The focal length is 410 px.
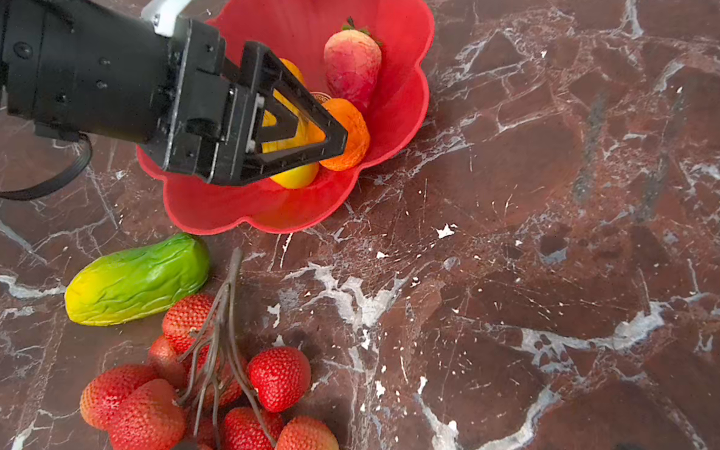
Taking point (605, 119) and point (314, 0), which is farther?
point (314, 0)

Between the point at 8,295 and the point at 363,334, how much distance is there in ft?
1.151

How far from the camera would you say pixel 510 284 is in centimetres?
26.7

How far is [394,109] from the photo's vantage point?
0.326 meters

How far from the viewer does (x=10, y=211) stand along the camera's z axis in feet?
1.527

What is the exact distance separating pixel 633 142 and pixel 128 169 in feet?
1.475

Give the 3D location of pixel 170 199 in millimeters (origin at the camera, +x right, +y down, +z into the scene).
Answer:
(-140, -18, 327)

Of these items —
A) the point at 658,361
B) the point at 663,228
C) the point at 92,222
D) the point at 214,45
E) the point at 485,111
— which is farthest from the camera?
the point at 92,222

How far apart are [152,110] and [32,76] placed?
0.143 feet

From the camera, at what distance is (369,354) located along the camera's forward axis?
282 millimetres

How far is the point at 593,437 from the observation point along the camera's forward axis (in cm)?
22.1

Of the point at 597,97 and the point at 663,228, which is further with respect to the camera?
the point at 597,97

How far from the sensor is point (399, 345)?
0.277 metres

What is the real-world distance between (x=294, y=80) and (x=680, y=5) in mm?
313

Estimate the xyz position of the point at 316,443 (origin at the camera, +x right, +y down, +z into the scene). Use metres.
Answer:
(-0.024, 0.118, 0.241)

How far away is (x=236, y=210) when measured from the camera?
1.096ft

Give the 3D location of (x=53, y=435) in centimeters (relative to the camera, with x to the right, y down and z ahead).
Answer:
(-23.2, 15.1, 34.1)

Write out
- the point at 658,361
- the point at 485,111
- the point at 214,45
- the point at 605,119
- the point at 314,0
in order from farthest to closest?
the point at 314,0
the point at 485,111
the point at 605,119
the point at 658,361
the point at 214,45

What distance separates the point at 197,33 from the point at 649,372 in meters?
0.289

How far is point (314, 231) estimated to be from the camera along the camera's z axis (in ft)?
1.096

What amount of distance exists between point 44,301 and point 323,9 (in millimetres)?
353

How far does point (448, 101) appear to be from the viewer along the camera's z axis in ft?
1.116

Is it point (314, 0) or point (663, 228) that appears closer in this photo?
point (663, 228)
